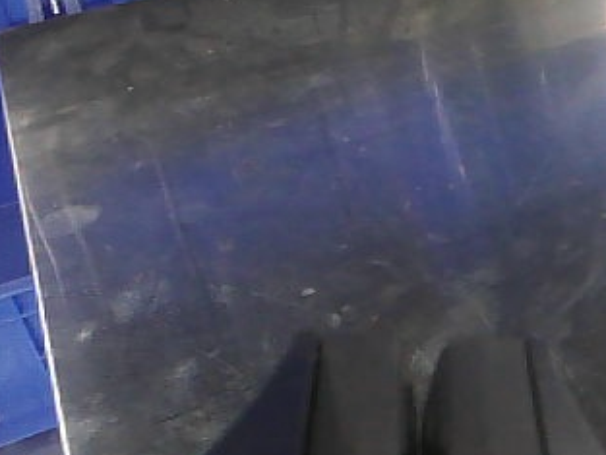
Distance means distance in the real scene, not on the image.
How far is it from pixel (x=53, y=39) over to pixel (x=457, y=444)?

46.0 centimetres

Pixel (x=208, y=382) — depth?

34.7 centimetres

What's the as-the-crow-flies distance from pixel (x=165, y=227) to pixel (x=446, y=14)?

19.6 centimetres

Guess how far pixel (x=457, y=444) is from the lens.

9.2 centimetres

Which is nearer to the camera, would you say: pixel (x=24, y=78) or pixel (x=165, y=227)?

Pixel (x=165, y=227)

From where the camera is, is pixel (x=446, y=14) the more distant one compared to pixel (x=33, y=392)? Yes or no?

No

What distance is pixel (x=53, y=39) from the camera at?

51.3 centimetres

